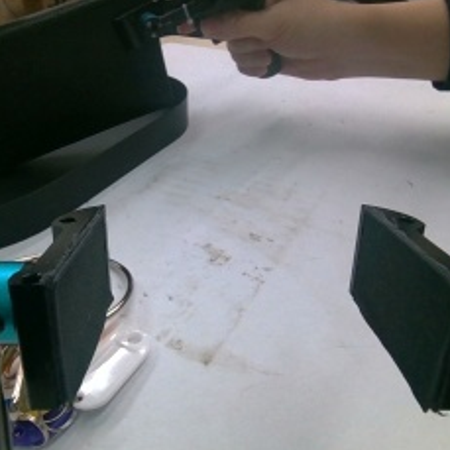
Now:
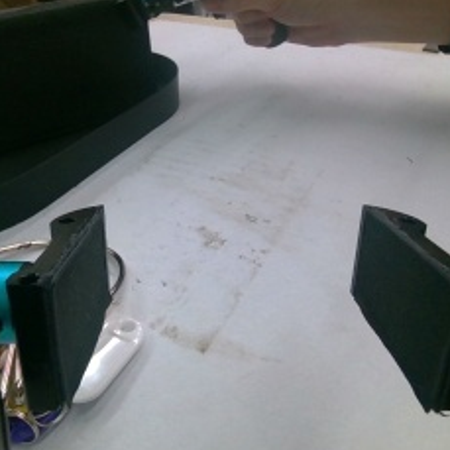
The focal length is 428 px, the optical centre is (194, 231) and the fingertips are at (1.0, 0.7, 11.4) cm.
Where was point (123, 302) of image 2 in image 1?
[130, 315]
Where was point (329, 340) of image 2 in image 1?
[328, 356]
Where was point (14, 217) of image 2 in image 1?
[27, 230]
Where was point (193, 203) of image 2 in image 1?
[199, 221]
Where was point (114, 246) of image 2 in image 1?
[122, 260]
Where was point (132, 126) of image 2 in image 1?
[142, 145]
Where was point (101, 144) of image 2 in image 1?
[111, 162]
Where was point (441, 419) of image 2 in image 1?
[437, 428]
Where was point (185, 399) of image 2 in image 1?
[189, 409]
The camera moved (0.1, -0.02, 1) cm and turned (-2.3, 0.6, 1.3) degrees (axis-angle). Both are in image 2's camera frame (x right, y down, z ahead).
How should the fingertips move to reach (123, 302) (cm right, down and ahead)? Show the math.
Same point in image 1: (130, 315)
Lens distortion: small
Without the rotation = (130, 315) rotated by (2.3, -0.6, -1.3) degrees = (128, 299)
Parallax in x = 128 - 123 = 5 px, too small to triangulate
Depth ≈ 21.8 cm
Right of the camera = (x - centre x) * depth / focal length = (123 - 194) * 21.8 / 428 = -3.6 cm
Down from the camera = (y - centre y) * depth / focal length = (302 - 231) * 21.8 / 428 = 3.6 cm
From the fingertips = (right, down, depth) - fingertips = (-3.6, 3.6, 21.8) - (1.0, 0.7, 11.4) = (-4.6, 2.9, 10.4) cm
Between the fingers? no
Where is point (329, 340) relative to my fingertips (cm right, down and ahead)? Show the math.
Same point in image 1: (328, 356)
Lens distortion: small
Without the rotation = (328, 356) rotated by (2.3, -0.6, -1.3) degrees = (324, 334)
Parallax in y = 334 - 340 = -6 px, too small to triangulate
Depth ≈ 19.5 cm
Right of the camera = (x - centre x) * depth / focal length = (329 - 194) * 19.5 / 428 = 6.2 cm
Down from the camera = (y - centre y) * depth / focal length = (340 - 231) * 19.5 / 428 = 5.0 cm
From the fingertips = (right, down, depth) - fingertips = (6.2, 5.0, 19.5) - (1.0, 0.7, 11.4) = (5.2, 4.3, 8.1) cm
Between the fingers? no
